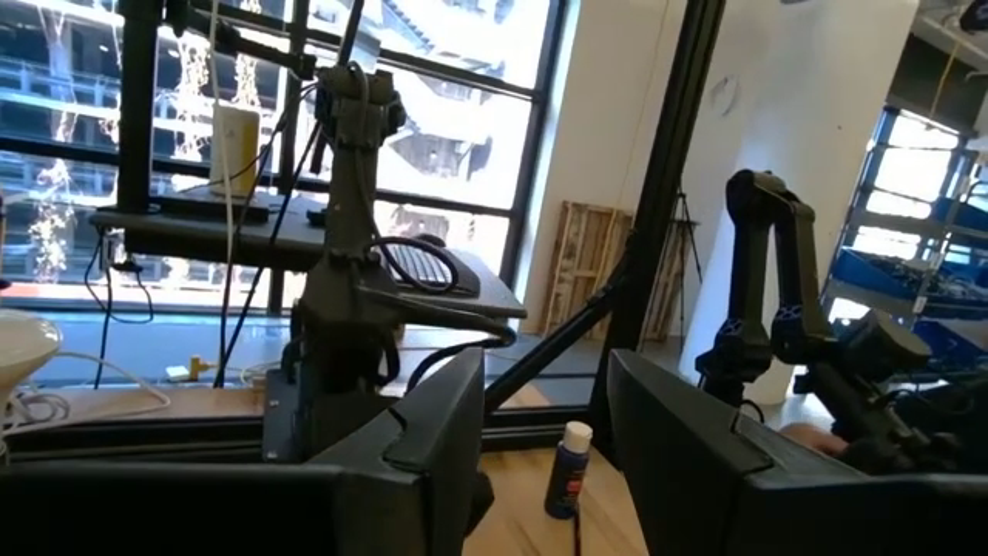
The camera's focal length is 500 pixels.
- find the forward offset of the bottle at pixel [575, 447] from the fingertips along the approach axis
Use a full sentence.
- Only counting the approach direction, the bottle at pixel [575, 447] is forward of the fingertip plane by 326 mm.
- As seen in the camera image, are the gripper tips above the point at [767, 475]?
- Yes.
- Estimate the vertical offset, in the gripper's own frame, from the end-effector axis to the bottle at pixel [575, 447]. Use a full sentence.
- To bring the jaws onto the bottle at pixel [575, 447] vertically in the wrist view, the gripper should travel 276 mm down.
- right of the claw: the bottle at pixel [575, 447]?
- Yes
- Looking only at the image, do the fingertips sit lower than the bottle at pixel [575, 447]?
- No.
